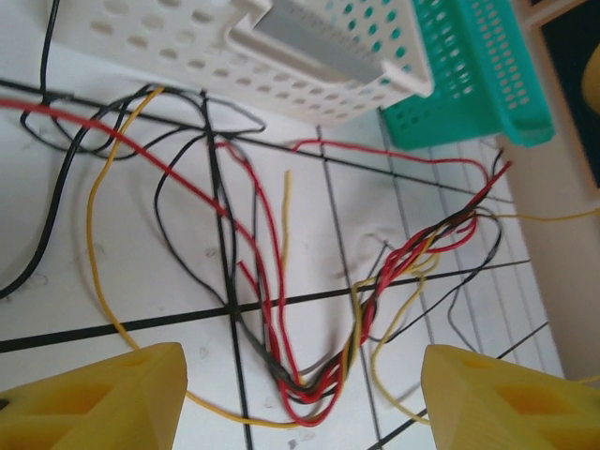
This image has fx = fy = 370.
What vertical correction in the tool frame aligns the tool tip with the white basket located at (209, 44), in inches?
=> Up by 2.8 in
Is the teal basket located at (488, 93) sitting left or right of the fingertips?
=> Right
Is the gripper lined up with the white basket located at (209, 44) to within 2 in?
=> No
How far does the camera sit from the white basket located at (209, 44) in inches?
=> 6.6 in
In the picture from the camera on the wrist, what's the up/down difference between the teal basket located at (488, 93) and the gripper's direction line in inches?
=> Up by 1.6 in
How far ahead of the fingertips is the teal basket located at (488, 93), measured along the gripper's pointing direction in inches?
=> 8.6 in
